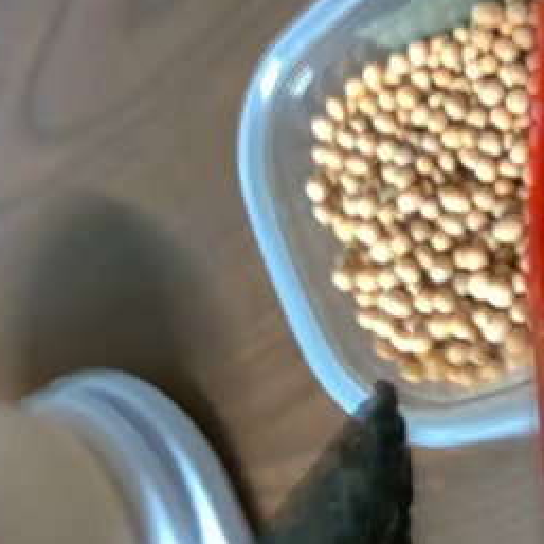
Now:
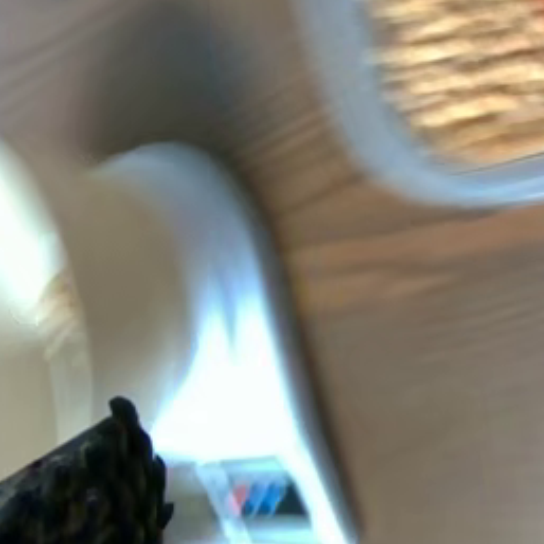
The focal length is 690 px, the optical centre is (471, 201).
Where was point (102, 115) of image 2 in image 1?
[29, 340]
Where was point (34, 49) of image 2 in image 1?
out of view
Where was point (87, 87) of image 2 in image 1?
[11, 312]
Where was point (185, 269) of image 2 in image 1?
[133, 520]
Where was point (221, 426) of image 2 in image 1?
out of view
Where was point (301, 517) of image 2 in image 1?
out of view
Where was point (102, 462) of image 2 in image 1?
on the gripper
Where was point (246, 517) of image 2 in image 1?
out of view
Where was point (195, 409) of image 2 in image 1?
out of view
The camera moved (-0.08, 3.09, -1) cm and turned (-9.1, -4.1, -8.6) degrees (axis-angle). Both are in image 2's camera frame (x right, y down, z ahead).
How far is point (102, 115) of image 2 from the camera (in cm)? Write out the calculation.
Match in image 1: (29, 340)
Lens distortion: too large to triangulate
Estimated depth ≈ 40.6 cm
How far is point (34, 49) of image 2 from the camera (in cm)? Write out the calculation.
Match in image 1: out of view, so can't triangulate
Estimated depth ≈ 44.2 cm
